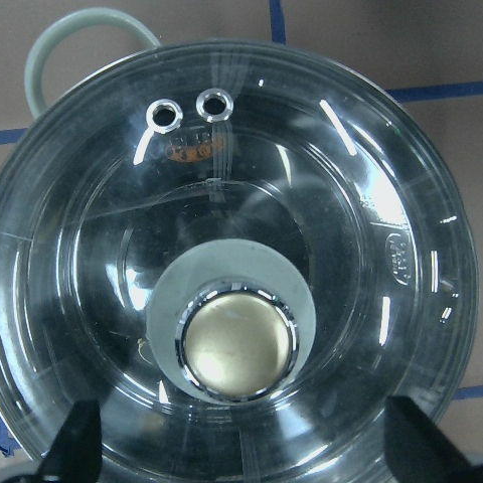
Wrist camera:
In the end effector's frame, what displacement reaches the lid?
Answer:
Getting the fingertips onto the lid requires moving 0.004m to the left, 0.053m up and 0.032m forward.
